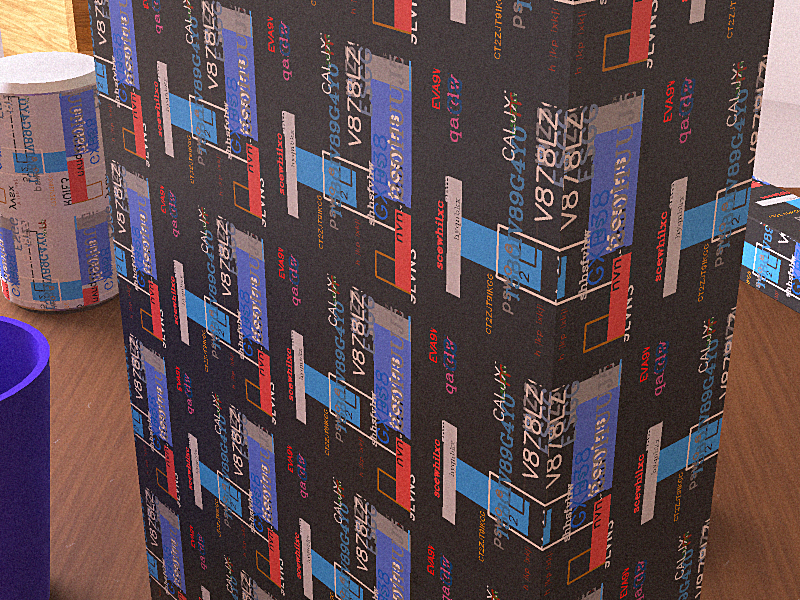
Question: Estimate the real-world distance between the can at 53,186 and the surface at 441,255. A rough figure will do.
Answer: I get 405 mm.

Question: Estimate the real-world distance between the surface at 69,45 and the surface at 264,423. A rough figure will do.
Answer: I get 1941 mm.

Question: Estimate the real-world distance between the surface at 788,290 and the surface at 728,221. A rough figure will do.
Answer: I get 413 mm.

Question: Estimate the real-world distance between the surface at 751,207 and the surface at 148,590. A rough figure will do.
Answer: I get 394 mm.

Question: Where along the depth axis is the can at 53,186, counting from the camera? A rough figure will do.
Answer: Roughly 626 mm.

